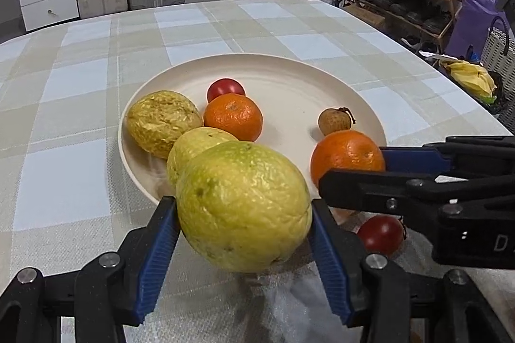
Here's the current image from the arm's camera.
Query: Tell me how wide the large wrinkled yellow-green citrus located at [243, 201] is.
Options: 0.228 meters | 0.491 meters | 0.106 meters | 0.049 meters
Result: 0.049 meters
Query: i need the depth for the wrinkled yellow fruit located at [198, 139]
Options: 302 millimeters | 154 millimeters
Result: 154 millimeters
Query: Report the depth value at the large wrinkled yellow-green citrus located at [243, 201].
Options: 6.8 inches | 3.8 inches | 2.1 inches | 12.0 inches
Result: 3.8 inches
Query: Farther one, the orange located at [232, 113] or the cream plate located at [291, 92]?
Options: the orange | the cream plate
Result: the cream plate
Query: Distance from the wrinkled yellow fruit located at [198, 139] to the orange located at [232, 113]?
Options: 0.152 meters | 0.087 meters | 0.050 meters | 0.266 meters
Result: 0.050 meters
